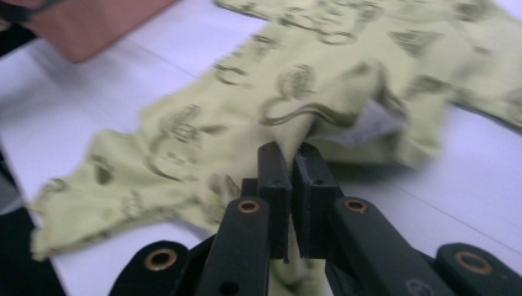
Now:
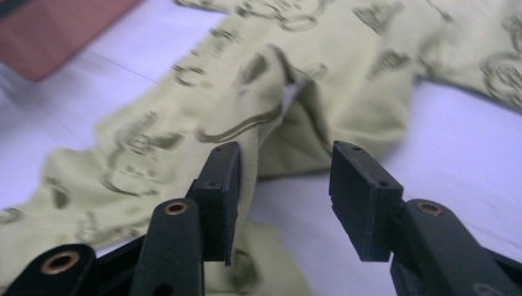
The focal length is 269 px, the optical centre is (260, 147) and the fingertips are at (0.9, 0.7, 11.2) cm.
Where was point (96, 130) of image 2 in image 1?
[140, 115]
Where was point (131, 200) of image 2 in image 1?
[173, 184]
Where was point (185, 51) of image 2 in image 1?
[225, 51]
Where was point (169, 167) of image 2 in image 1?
[210, 156]
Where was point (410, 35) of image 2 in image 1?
[447, 62]
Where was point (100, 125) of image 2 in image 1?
[144, 111]
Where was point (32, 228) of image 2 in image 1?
[79, 200]
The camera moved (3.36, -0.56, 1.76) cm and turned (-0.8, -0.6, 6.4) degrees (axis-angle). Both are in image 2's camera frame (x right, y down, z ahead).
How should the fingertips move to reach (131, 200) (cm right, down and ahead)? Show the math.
Same point in image 1: (173, 184)
Lens distortion: small
With the camera's turn undone = (173, 184) rotated by (0.8, 0.6, -6.4) degrees = (181, 189)
Parallax in x = 181 - 131 = 50 px
Pixels from centre = 181 - 260 = -79 px
Depth = (focal length * move right - pixels from centre * move ahead) / parallax = (269 * 3.36 - (-79) * 1.76) / 50 = (903.84 - (-139.04)) / 50 = 1042.88 / 50 = 20.9 cm
Right of the camera = (x - centre x) * depth / focal length = (131 - 260) * 20.9 / 269 = -10.0 cm
Down from the camera = (y - centre y) * depth / focal length = (200 - 147) * 20.9 / 269 = 4.1 cm
Offset = (right, down, depth) - fingertips = (-10.0, 4.1, 20.9) - (0.9, 0.7, 11.2) = (-10.9, 3.4, 9.7) cm
Would the fingertips close on that exact spot? no
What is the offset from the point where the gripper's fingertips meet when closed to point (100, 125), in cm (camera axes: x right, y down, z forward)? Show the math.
Same point in image 1: (144, 111)
Lens distortion: small
With the camera's turn undone = (144, 111) rotated by (0.8, 0.6, -6.4) degrees = (144, 120)
Parallax in x = 144 - 100 = 44 px
Pixels from centre = 144 - 260 = -116 px
Depth = (focal length * move right - pixels from centre * move ahead) / parallax = (269 * 3.36 - (-116) * 1.76) / 44 = (903.84 - (-204.16)) / 44 = 1108 / 44 = 25.2 cm
Right of the camera ~ -15.2 cm
Down from the camera ~ -2.1 cm
Offset = (right, down, depth) - fingertips = (-15.2, -2.1, 25.2) - (0.9, 0.7, 11.2) = (-16.1, -2.8, 14.0) cm
Would the fingertips close on that exact spot? no
